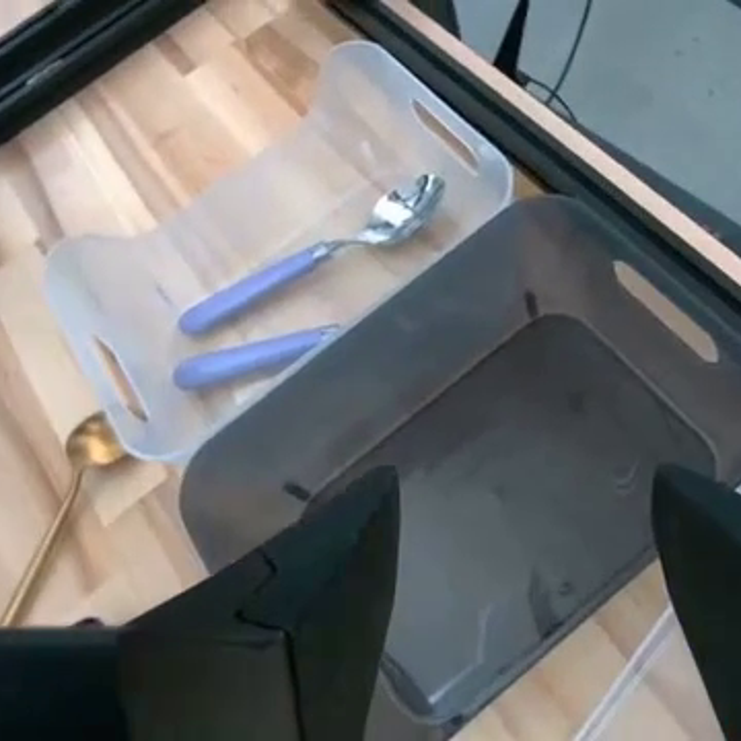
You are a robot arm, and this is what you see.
<question>The gold spoon at 95,451 is the destination. Which way should the dark grey plastic bin at 515,383 be pushed: left or right?</question>
<answer>left</answer>
<question>To get to the gold spoon at 95,451 in this view, which way must the long handle at 210,369 slide, left or right?</question>
<answer>left</answer>
